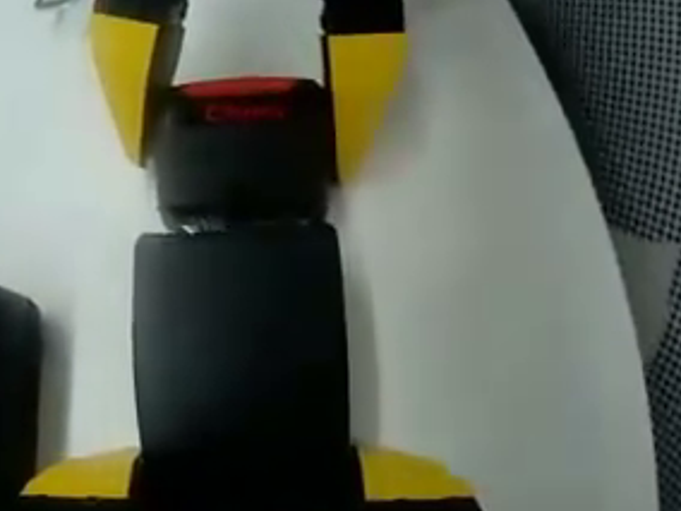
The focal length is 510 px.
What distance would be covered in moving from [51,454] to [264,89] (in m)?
0.122

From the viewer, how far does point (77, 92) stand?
0.164 meters

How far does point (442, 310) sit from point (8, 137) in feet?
0.534

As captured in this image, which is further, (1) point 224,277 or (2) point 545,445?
(2) point 545,445

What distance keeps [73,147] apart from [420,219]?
12.0 centimetres

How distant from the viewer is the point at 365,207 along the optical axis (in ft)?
0.523

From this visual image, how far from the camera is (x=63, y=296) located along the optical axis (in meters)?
0.138

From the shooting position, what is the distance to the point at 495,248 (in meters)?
0.159

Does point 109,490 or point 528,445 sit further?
point 528,445

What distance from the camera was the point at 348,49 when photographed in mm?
128

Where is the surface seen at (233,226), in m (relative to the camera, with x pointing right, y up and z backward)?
(-0.028, 0.008, -0.134)

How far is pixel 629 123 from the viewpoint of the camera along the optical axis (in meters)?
0.193

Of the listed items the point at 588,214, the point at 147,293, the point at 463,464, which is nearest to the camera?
the point at 147,293

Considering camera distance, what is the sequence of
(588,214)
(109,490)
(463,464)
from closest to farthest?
1. (109,490)
2. (463,464)
3. (588,214)

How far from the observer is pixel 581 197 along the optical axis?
0.558ft

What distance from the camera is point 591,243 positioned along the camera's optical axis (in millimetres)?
164

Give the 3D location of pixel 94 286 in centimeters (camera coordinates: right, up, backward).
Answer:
(-7.3, -1.1, -14.1)

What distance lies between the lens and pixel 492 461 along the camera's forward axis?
0.445 ft

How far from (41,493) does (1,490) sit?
0.138 feet

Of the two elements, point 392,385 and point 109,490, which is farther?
point 392,385

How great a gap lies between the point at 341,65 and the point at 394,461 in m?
0.099

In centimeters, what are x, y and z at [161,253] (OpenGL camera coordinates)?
(-4.2, 0.0, -11.5)

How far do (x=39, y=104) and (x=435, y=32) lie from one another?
16.0 cm
